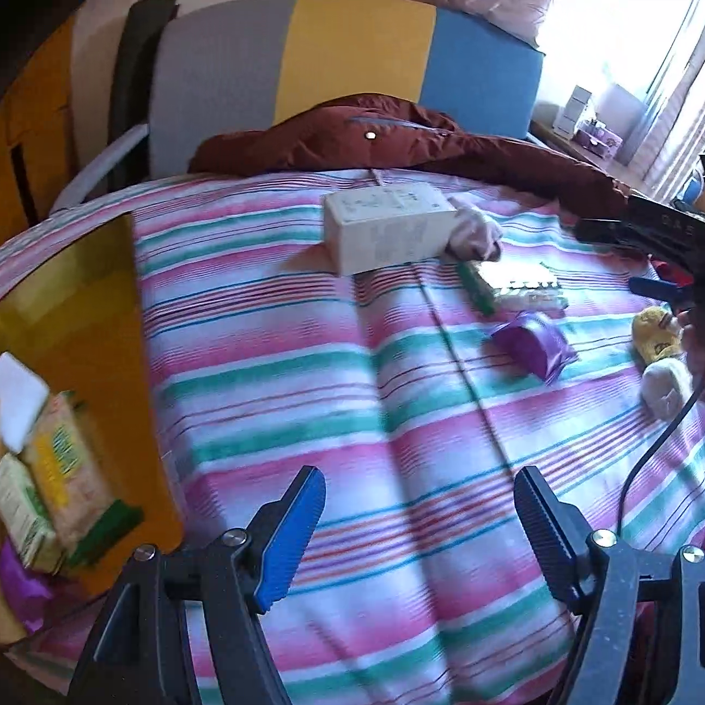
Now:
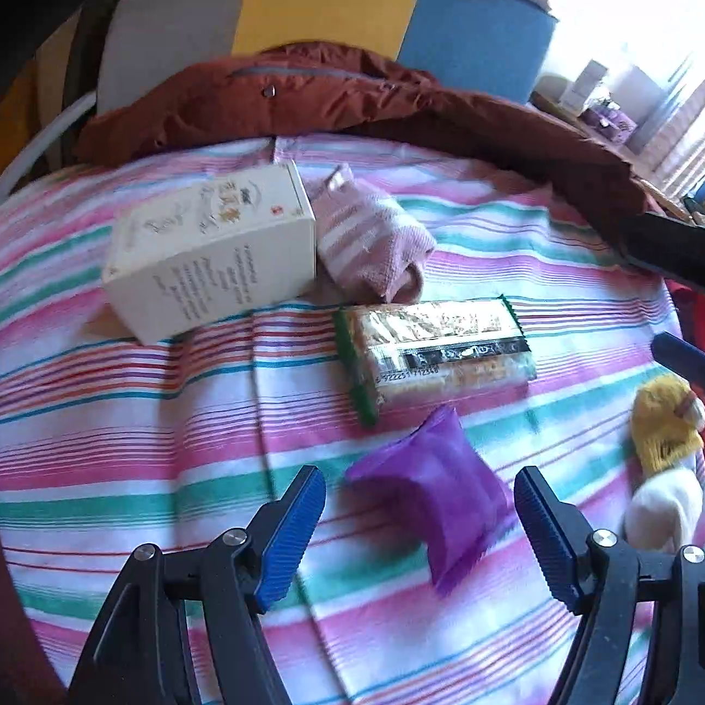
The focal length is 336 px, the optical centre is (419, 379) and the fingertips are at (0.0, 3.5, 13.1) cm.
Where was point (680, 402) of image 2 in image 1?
[661, 319]
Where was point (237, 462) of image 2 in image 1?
[425, 328]
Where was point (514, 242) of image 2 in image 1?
[540, 237]
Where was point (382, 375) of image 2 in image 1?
[495, 290]
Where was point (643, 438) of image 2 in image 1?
[641, 343]
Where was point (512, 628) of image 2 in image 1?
[590, 434]
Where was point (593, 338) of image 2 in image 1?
[599, 293]
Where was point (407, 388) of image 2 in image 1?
[506, 299]
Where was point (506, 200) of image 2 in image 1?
[530, 212]
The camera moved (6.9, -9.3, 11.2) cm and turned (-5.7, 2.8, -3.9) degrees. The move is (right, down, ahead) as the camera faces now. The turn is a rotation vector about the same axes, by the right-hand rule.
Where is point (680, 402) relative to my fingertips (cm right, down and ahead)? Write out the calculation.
In image 1: (661, 319)
Lens distortion: too large to triangulate
Depth by eye: about 18.4 cm
Right of the camera: about 18.4 cm
Down from the camera: about 1.6 cm
From the fingertips = (right, down, depth) - fingertips = (18.4, 1.6, 18.4) - (0.0, 3.5, 13.1) = (18.4, -1.9, 5.3) cm
Would closing now pinch that exact spot? no
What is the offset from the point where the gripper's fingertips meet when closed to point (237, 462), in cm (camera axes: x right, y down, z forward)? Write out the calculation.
In image 1: (425, 328)
Lens distortion: too large to triangulate
Depth by eye: about 11.9 cm
Right of the camera: about -7.4 cm
Down from the camera: about 3.3 cm
From the fingertips = (right, down, depth) - fingertips = (-7.4, 3.3, 11.9) - (0.0, 3.5, 13.1) = (-7.4, -0.2, -1.2) cm
Would closing now pinch that exact spot? no
